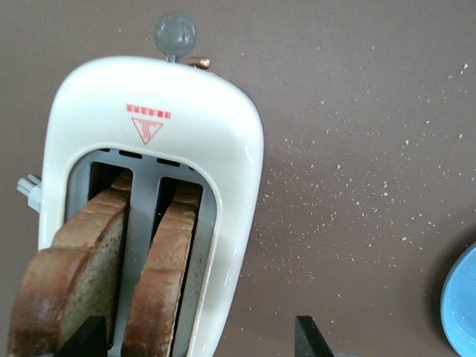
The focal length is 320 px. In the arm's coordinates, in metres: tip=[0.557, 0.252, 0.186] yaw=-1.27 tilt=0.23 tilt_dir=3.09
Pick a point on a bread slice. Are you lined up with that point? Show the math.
Bread slice: at (148, 334)
Where the gripper would land: (209, 288)
Gap right in the image ~ -0.016 m
Gap up in the image ~ 0.021 m (measured parallel to the ground, though from here the point appears below the landing spot)
Image right, in the arm's axes = (cos(yaw), sin(yaw)) = (cos(-1.27), sin(-1.27)) = (0.296, -0.955)
Image up, in the arm's axes = (-sin(yaw), cos(yaw)) = (0.955, 0.296)
Move = gap right * image right + gap up * image up = -0.016 * (0.296, -0.955) + 0.021 * (0.955, 0.296) = (0.015, 0.021) m
Target = tip + move = (0.557, 0.252) + (0.015, 0.021) = (0.572, 0.273) m
Distance to move = sqrt(0.015**2 + 0.021**2) = 0.026 m
Lined up (within 0.02 m)? 0.026 >= 0.02, so no
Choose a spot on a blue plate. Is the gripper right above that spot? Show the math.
Blue plate: at (462, 297)
Where the gripper would land: (209, 288)
Gap right in the image ~ 0.262 m
Gap up in the image ~ -0.102 m
Image right, in the arm's axes = (cos(yaw), sin(yaw)) = (cos(-1.27), sin(-1.27)) = (0.296, -0.955)
Image up, in the arm's axes = (-sin(yaw), cos(yaw)) = (0.955, 0.296)
Move = gap right * image right + gap up * image up = 0.262 * (0.296, -0.955) + (-0.102) * (0.955, 0.296) = (-0.020, -0.280) m
Target = tip + move = (0.557, 0.252) + (-0.020, -0.280) = (0.537, -0.028) m
Distance to move = sqrt((-0.020)**2 + (-0.280)**2) = 0.281 m
Lined up (within 0.02 m)? 0.281 >= 0.02, so no
